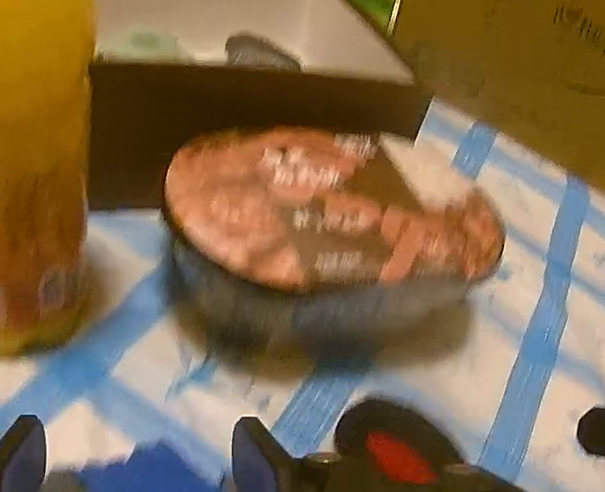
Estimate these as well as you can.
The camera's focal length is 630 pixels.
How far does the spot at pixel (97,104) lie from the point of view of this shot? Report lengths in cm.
Estimated at 36.1 centimeters.
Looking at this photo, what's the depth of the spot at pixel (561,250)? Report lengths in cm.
It's roughly 55.0 centimeters from the lens.
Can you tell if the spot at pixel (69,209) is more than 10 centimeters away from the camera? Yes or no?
yes
